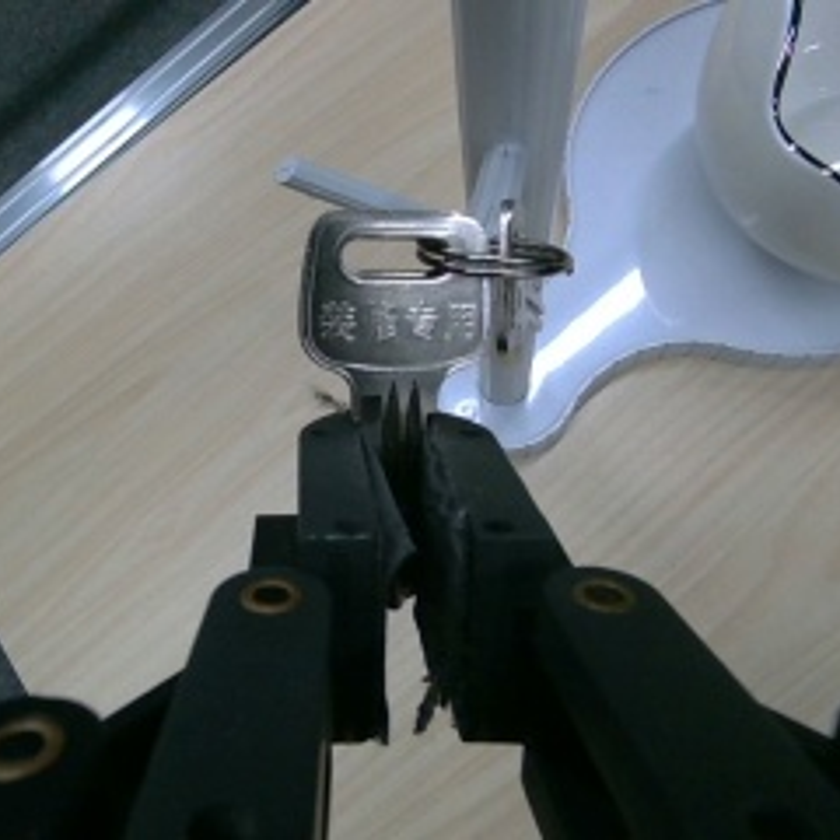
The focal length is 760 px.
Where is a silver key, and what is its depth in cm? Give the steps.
Pixel: (386, 323)
Opposite edges: (302, 311), (484, 311)
Apparent span = 484 − 302 = 182 px
Physical span ≈ 2.7 cm
Distance = focal length × physical span ÷ apparent span = 760 × 2.7 ÷ 182 = 11.3 cm
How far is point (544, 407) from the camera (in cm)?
30.3
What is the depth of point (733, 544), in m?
0.290
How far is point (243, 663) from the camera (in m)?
0.063
